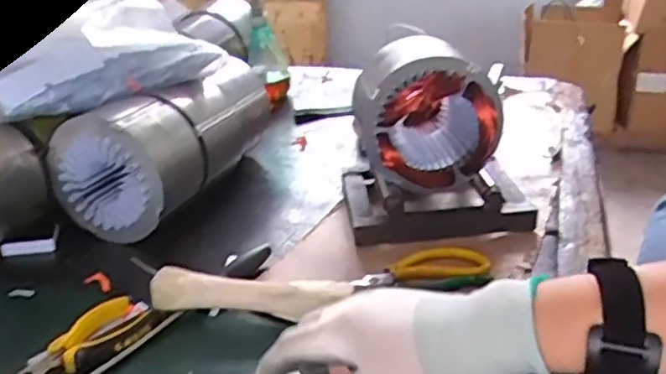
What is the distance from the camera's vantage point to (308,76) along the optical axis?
1299 millimetres

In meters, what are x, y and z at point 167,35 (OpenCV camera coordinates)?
(-0.235, -0.215, 0.904)

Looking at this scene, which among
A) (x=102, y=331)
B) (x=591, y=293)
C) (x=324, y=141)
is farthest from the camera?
(x=324, y=141)

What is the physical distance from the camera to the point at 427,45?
0.788 meters

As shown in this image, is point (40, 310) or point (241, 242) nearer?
point (40, 310)

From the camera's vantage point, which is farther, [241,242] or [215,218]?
[215,218]

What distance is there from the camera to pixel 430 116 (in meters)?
0.709

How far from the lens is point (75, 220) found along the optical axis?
76.6cm

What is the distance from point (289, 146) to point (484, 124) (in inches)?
16.66

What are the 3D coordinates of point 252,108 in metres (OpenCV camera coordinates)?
(-0.117, -0.113, 0.917)

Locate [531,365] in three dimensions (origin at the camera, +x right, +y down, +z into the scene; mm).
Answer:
(110, 99, 353)

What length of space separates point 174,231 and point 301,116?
1.271 ft

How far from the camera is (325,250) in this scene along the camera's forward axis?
2.335 feet

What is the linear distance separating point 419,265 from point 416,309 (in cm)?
26.5

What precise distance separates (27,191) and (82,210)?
6.5 centimetres

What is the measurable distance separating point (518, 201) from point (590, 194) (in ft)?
0.385

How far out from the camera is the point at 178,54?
82.0 centimetres

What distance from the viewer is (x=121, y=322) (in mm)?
588

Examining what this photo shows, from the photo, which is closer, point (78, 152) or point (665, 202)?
point (78, 152)

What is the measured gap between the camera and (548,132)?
3.293ft

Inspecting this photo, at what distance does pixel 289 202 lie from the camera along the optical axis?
851 millimetres

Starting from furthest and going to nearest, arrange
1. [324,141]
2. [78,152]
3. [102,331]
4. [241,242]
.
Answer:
[324,141]
[241,242]
[78,152]
[102,331]

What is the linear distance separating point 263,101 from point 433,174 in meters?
0.316
